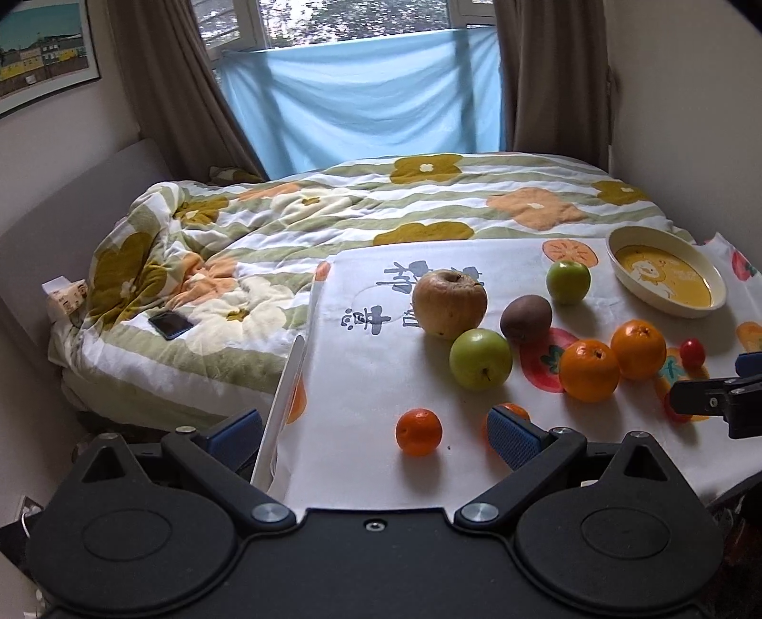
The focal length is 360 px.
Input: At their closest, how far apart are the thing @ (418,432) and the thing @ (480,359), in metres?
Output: around 0.041m
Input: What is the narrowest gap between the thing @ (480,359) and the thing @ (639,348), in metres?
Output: around 0.103m
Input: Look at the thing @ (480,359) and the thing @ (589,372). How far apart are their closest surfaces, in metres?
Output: around 0.045m
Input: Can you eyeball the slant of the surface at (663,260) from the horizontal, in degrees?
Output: around 4°
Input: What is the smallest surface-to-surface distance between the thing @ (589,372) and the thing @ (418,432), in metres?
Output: around 0.112m
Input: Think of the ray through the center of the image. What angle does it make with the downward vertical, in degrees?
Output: around 50°
